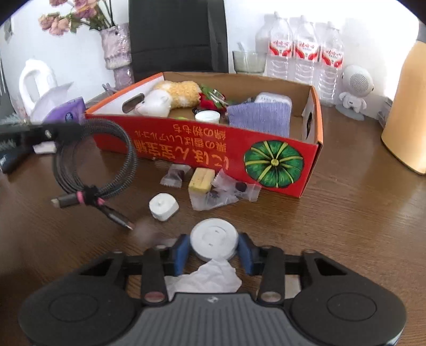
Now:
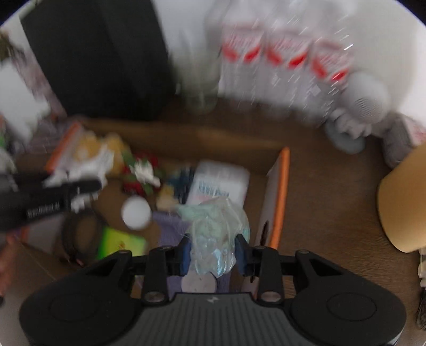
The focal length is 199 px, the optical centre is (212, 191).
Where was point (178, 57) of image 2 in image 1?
[236, 55]
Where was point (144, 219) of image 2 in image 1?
[216, 118]
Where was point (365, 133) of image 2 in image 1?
[363, 107]
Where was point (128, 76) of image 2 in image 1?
[208, 51]
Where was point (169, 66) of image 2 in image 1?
[227, 63]
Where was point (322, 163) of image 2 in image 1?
[337, 119]
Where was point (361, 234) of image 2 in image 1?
[378, 152]
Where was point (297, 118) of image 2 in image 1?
hidden
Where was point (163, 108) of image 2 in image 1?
hidden
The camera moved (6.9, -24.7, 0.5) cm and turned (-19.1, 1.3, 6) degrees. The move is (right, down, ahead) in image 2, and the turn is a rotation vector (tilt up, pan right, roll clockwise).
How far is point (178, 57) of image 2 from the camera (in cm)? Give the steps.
Same point in image 1: (236, 55)
Lens distortion: too large to triangulate
Estimated depth ≈ 28.2 cm
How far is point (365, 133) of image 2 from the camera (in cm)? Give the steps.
Same point in image 1: (363, 107)
Lens distortion: too large to triangulate
Estimated depth ≈ 25.5 cm
